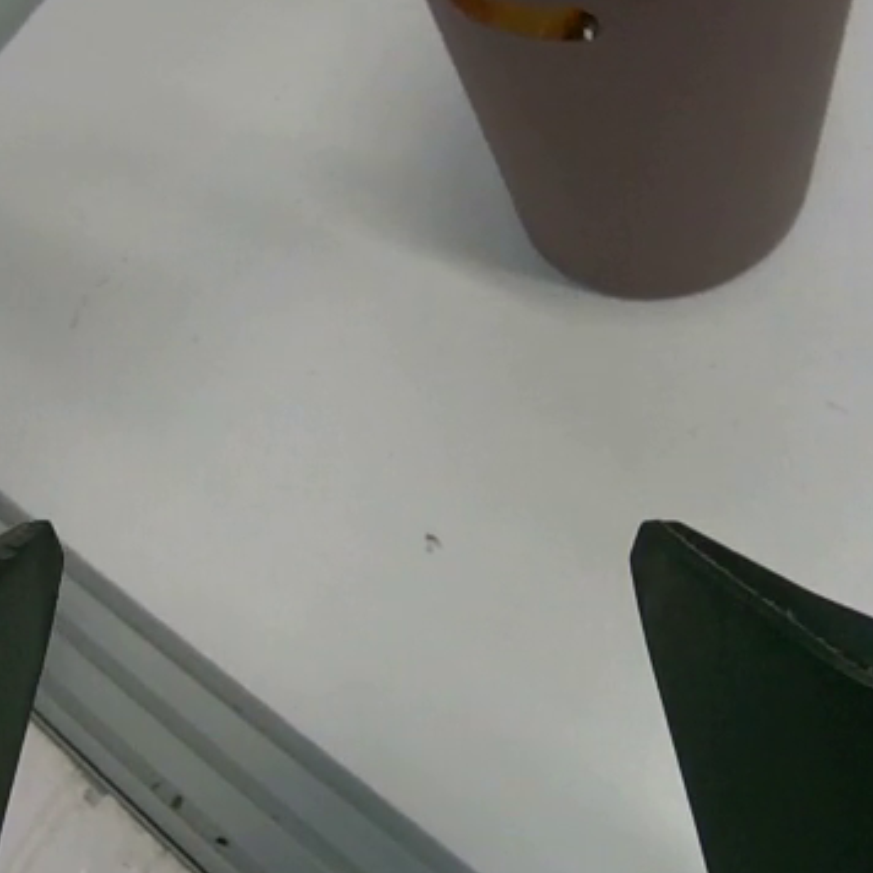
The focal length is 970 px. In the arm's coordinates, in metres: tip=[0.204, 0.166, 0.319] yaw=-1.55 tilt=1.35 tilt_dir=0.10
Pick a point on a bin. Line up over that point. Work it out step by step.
Bin: pixel (663, 114)
Going straight down, the gripper lands at: (595, 776)
Offset right in the image ≈ 0.072 m
Offset up in the image ≈ 0.222 m
Image right, in the arm's axes = (cos(yaw), sin(yaw)) = (cos(-1.55), sin(-1.55)) = (0.021, -1.000)
Image up, in the arm's axes = (-sin(yaw), cos(yaw)) = (1.000, 0.021)
Move = offset right × image right + offset up × image up = 0.072 × (0.021, -1.000) + 0.222 × (1.000, 0.021) = (0.224, -0.067) m
Target = tip + move = (0.204, 0.166) + (0.224, -0.067) = (0.428, 0.099) m
Distance to move = √(0.224² + (-0.067)²) = 0.234 m
Lined up before the move (within 0.02 m)? 0.234 ≥ 0.02, so no
